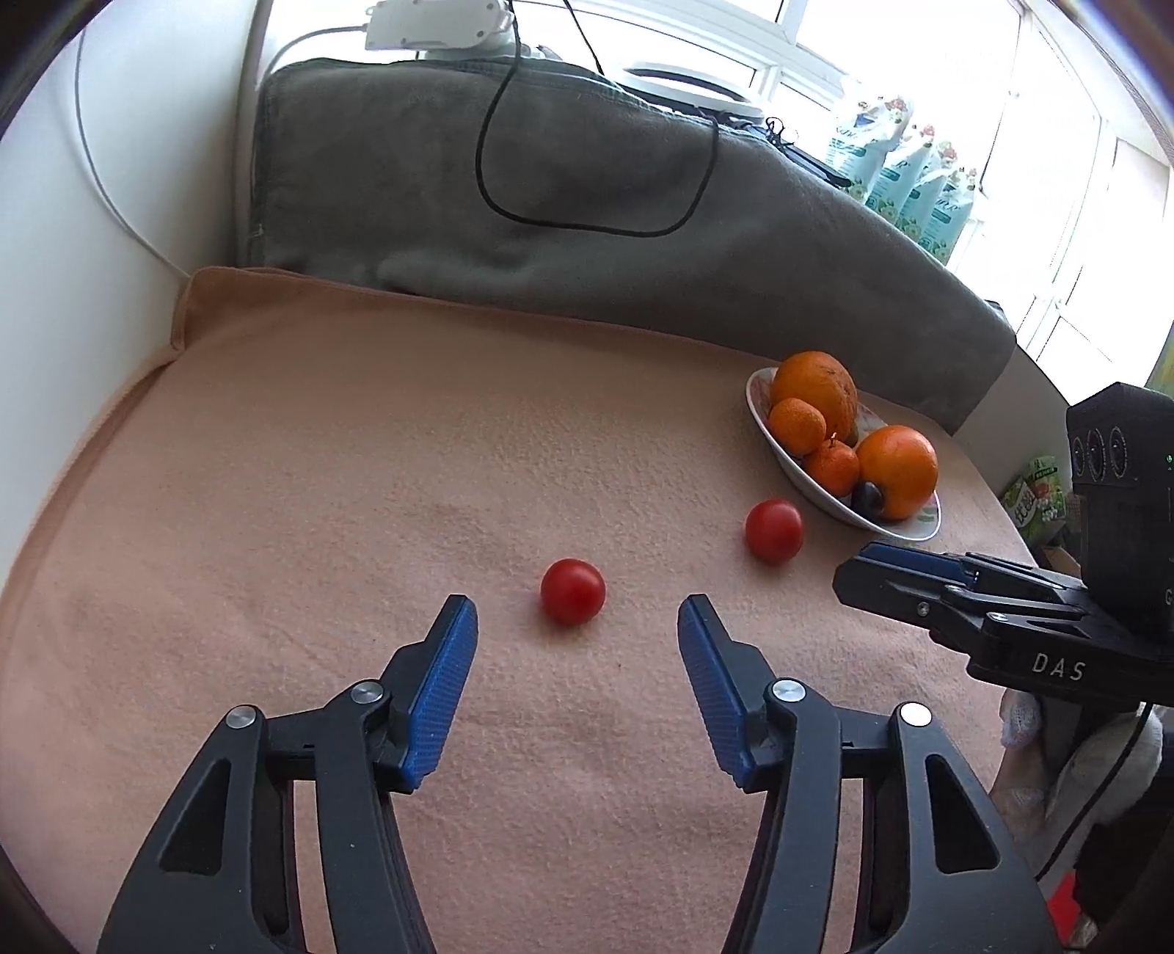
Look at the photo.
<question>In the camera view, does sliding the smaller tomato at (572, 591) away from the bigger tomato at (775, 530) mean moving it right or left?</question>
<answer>Left.</answer>
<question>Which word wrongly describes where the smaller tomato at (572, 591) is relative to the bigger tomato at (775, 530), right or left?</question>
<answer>Right.</answer>
